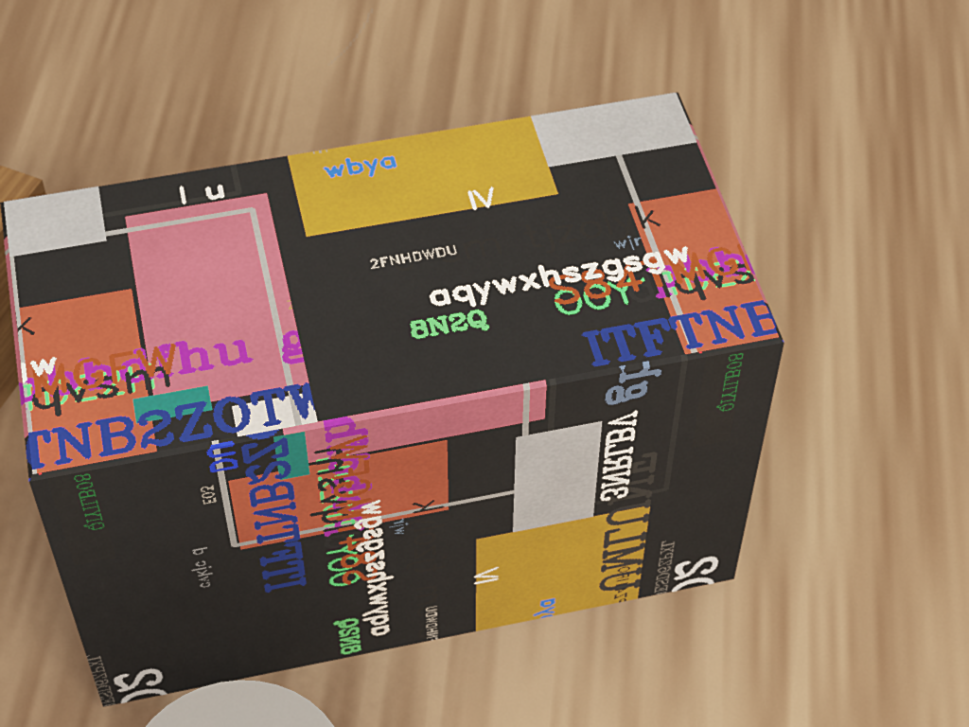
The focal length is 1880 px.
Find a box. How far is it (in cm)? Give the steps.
Location: (387, 391)
Edges: (27, 458), (781, 335)
Size in the image = √((781 - 27)² + (458 - 335)²) = 764 px
Actual size ≈ 13.0 cm
Distance = focal length × actual size / size in the image = 1880 × 13.0 / 764 = 32.0 cm
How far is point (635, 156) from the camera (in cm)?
35.4
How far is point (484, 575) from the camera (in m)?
0.365
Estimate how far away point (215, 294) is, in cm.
33.3
